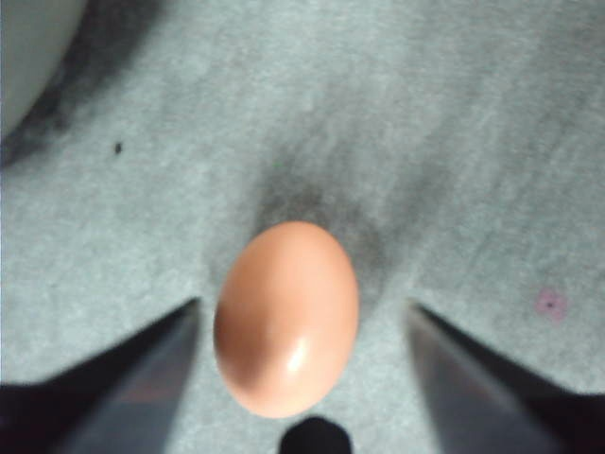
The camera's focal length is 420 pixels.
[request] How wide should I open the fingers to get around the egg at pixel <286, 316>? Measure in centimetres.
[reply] 4.1 cm.
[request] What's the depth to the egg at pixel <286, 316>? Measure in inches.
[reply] 4.5 in.
